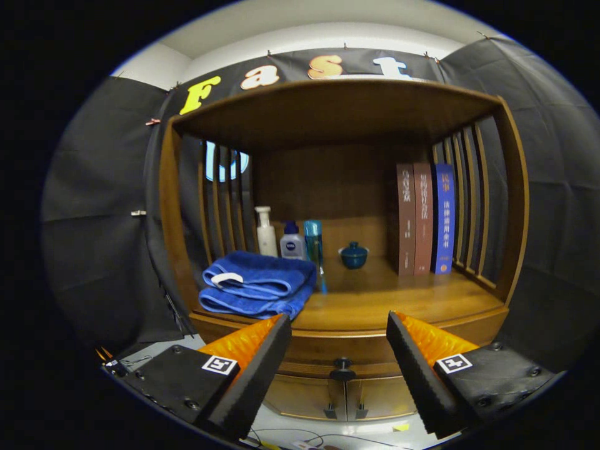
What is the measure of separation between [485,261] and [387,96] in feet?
2.906

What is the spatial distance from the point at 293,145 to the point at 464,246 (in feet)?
1.711

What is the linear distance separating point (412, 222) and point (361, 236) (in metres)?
0.207

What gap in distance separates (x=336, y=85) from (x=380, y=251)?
19.33 inches

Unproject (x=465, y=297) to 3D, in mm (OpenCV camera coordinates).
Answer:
(261, 136, 230)

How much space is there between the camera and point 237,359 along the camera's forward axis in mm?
78

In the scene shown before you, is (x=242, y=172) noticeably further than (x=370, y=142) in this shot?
Yes

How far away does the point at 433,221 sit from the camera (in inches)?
13.90

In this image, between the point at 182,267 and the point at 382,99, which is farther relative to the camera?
the point at 182,267

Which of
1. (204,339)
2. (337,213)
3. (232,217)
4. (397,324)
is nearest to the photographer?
(397,324)

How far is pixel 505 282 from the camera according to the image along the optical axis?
176 mm

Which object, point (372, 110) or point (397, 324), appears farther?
point (372, 110)

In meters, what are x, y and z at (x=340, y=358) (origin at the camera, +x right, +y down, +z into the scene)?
(0.046, 0.212, 0.222)

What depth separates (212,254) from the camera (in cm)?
38.0

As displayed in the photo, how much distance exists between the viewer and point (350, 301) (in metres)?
0.308

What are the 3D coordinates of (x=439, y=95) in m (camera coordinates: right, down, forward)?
(0.184, -0.223, 0.184)

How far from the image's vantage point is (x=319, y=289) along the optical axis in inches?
14.60

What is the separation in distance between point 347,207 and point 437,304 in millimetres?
380

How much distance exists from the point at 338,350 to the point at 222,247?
1.070 feet

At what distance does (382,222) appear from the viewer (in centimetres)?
53.3

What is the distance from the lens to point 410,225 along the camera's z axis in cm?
36.0

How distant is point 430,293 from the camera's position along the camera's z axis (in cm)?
27.8

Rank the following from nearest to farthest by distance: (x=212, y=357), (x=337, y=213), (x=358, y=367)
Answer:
(x=212, y=357) → (x=358, y=367) → (x=337, y=213)
